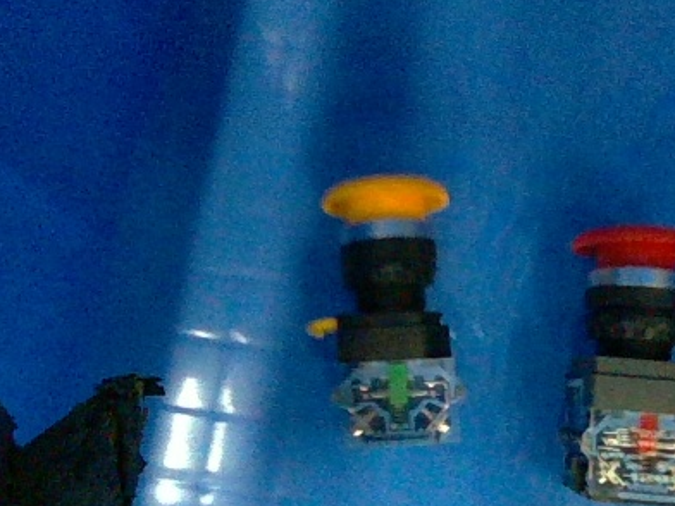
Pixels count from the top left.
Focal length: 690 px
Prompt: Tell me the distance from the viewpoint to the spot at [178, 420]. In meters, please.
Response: 0.236 m.

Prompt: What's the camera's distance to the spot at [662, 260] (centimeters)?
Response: 21.7 cm.

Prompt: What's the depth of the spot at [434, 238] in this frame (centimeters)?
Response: 24.7 cm.

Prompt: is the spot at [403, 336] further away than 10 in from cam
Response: No.

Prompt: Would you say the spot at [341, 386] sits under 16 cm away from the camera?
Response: No.

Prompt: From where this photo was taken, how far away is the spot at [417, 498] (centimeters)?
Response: 22.1 cm.

